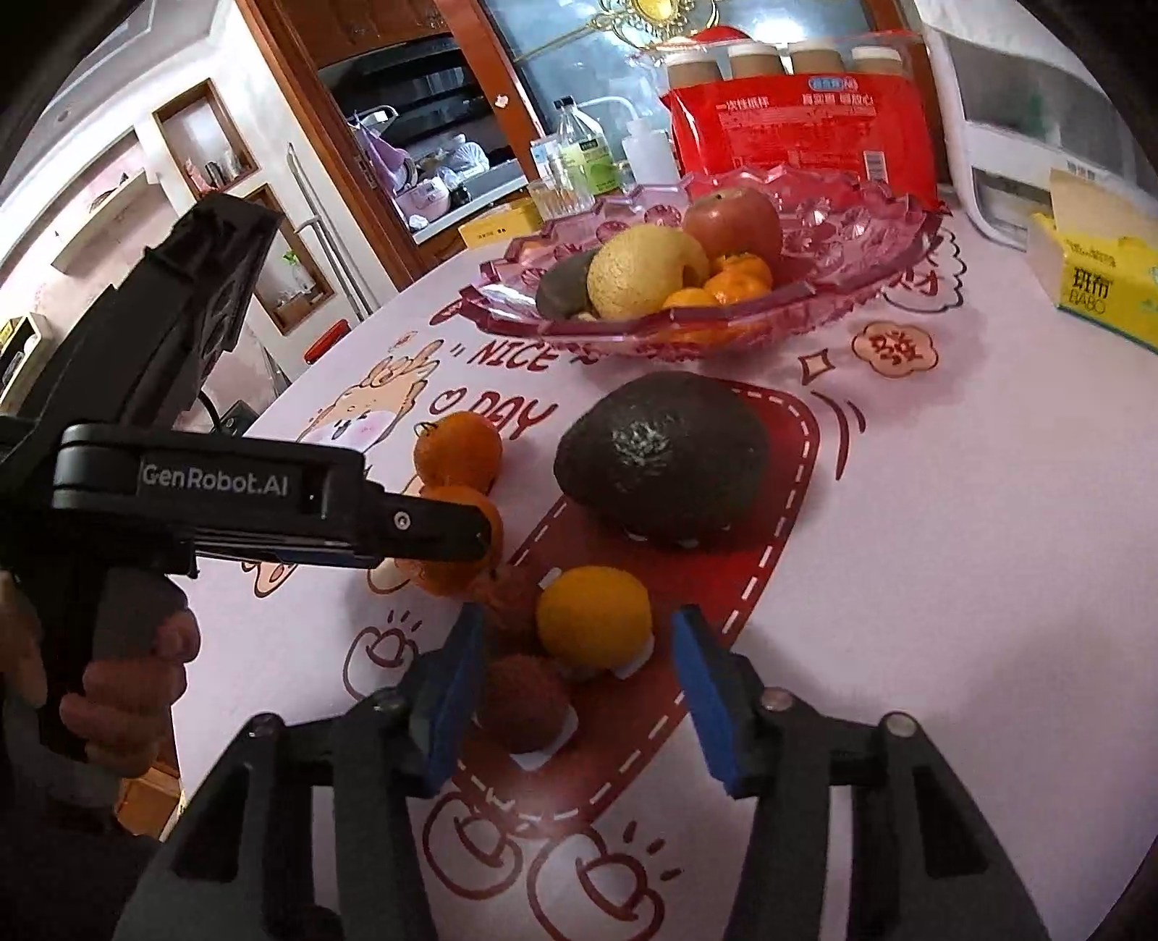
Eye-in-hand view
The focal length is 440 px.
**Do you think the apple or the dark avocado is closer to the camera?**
dark avocado

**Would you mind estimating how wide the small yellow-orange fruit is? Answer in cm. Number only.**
3.4

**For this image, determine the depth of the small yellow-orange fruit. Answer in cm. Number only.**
12.0

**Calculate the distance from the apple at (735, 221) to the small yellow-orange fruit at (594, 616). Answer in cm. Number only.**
24.3

